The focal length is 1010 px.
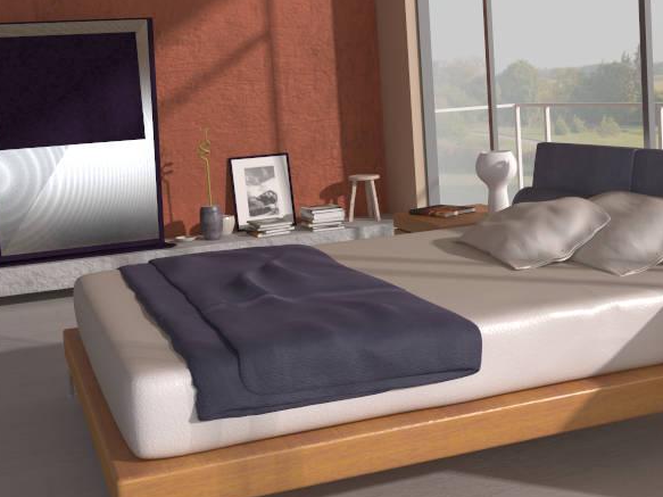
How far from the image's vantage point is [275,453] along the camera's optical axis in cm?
290

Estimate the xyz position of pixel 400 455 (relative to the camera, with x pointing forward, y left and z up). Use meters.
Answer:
(3.03, -0.21, -0.61)

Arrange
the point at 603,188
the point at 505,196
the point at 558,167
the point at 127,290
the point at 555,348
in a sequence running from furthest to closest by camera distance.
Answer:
the point at 505,196 > the point at 558,167 > the point at 603,188 > the point at 127,290 > the point at 555,348

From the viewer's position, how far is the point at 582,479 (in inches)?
130

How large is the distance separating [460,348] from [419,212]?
2.58 metres

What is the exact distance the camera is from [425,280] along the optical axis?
3785 millimetres

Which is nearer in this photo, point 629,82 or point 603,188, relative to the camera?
point 603,188

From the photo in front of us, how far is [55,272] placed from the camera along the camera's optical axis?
22.0 ft

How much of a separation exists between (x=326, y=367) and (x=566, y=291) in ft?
3.16

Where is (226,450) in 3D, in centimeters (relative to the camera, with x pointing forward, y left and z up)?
(292, 29, -57)

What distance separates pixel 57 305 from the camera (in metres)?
6.70

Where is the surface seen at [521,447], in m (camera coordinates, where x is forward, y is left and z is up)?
(3.61, -0.67, -0.70)

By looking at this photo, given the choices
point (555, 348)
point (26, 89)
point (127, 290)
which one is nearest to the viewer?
point (555, 348)

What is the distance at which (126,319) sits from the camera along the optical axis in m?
3.51

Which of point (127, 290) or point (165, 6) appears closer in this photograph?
point (127, 290)

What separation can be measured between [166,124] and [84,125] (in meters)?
0.76

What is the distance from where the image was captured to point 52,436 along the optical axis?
4.13m

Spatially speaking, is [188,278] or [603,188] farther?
[603,188]

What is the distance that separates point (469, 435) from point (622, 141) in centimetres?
2124

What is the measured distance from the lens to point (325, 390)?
297cm

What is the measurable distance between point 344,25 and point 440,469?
16.1 feet

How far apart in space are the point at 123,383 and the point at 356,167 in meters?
5.16

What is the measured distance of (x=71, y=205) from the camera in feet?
22.3
